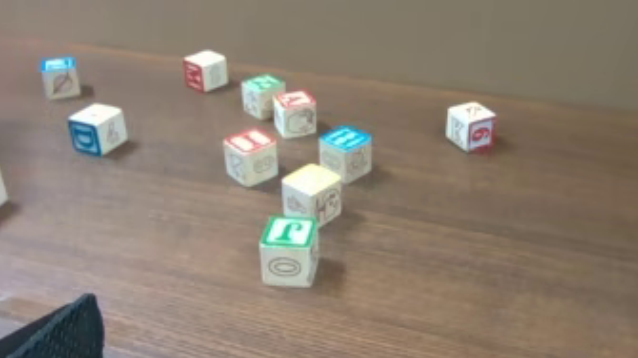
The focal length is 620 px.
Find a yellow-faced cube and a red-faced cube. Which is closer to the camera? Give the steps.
Yellow-faced cube: at (313, 185), depth ~ 41.5 cm
Red-faced cube: at (469, 119), depth ~ 51.7 cm
Comparison: 41.5 < 51.7
Answer: yellow-faced cube
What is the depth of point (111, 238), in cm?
40.0
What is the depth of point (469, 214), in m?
0.441
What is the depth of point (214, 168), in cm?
48.3
